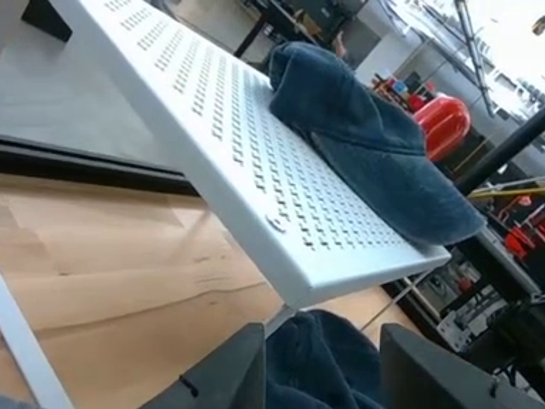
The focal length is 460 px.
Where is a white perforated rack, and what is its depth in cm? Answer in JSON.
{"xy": [207, 116], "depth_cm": 21.0}
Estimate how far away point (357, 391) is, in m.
0.368
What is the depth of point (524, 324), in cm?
66.0
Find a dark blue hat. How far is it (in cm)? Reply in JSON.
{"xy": [366, 128], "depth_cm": 32.1}
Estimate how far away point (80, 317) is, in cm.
28.2
